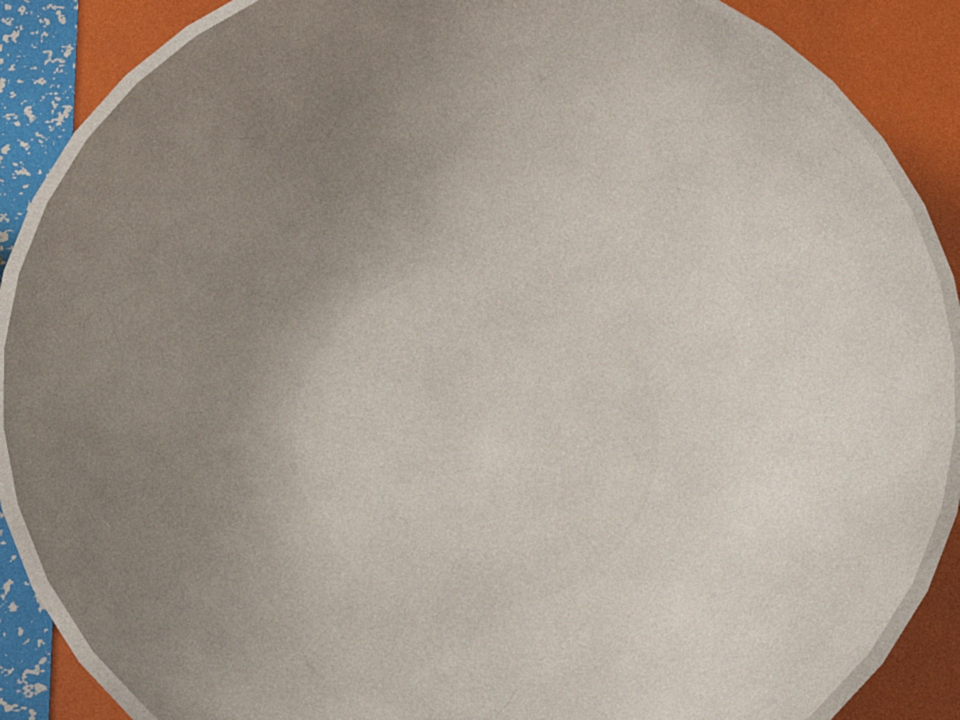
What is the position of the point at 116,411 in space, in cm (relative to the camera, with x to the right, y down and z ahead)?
(-7.5, 1.1, 38.3)

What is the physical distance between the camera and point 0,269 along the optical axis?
418mm

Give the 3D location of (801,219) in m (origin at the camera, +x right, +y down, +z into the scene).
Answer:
(0.069, -0.030, 0.397)

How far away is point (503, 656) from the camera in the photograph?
38.2cm

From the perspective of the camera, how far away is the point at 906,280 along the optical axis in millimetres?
377

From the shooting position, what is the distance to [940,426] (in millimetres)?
361

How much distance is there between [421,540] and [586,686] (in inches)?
1.86

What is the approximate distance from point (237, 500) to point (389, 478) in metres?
0.03

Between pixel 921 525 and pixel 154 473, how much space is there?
6.07 inches

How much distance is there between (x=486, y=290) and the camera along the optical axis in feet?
1.36

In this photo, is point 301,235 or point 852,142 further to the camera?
point 301,235

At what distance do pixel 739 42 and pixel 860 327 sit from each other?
2.56 inches

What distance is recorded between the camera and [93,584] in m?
0.35

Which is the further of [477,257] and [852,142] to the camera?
[477,257]

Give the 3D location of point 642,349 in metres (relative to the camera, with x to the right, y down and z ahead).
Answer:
(0.036, -0.002, 0.410)

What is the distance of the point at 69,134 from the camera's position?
1.415 ft

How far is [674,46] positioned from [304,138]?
83mm

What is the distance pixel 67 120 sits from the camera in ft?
1.42

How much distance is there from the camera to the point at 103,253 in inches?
15.19

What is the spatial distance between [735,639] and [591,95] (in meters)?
0.12

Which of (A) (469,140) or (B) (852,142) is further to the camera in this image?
(A) (469,140)
